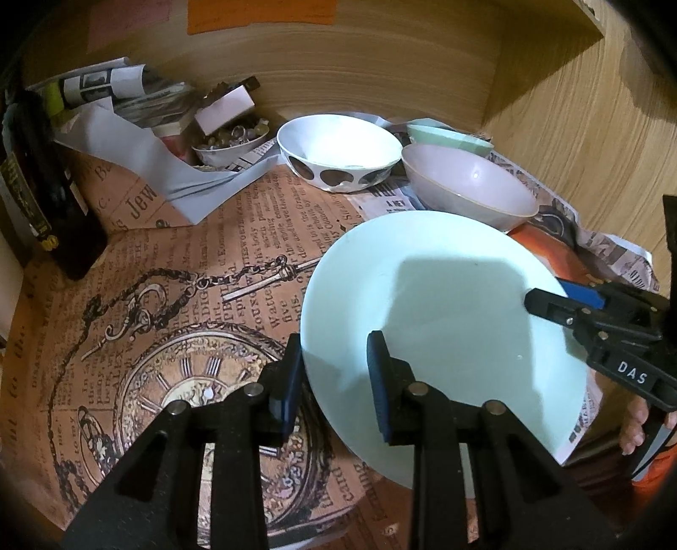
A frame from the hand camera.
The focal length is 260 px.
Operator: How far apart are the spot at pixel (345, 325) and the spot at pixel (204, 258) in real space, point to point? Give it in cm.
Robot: 13.9 centimeters.
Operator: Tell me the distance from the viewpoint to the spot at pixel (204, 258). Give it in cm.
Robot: 19.9 centimeters.
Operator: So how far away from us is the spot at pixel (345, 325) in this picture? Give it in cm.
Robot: 13.6 centimeters.
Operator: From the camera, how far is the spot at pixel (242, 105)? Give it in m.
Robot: 0.256 meters.
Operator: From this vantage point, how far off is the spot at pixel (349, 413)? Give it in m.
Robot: 0.104 meters.
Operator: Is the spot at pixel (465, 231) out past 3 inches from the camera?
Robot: Yes.
